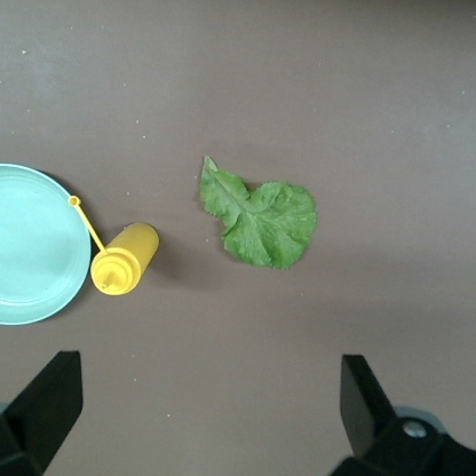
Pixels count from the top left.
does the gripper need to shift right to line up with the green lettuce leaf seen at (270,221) yes
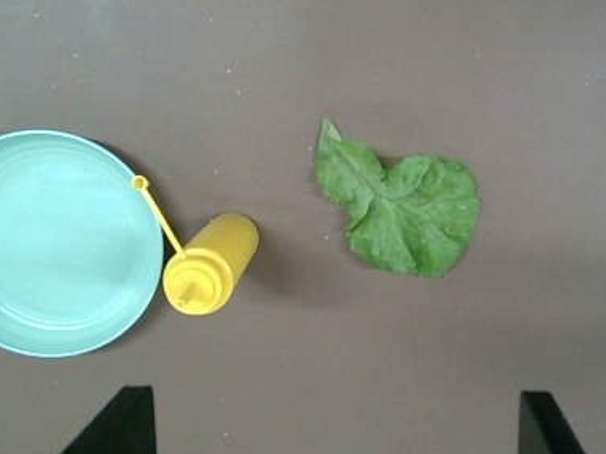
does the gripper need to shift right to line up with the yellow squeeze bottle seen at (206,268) no
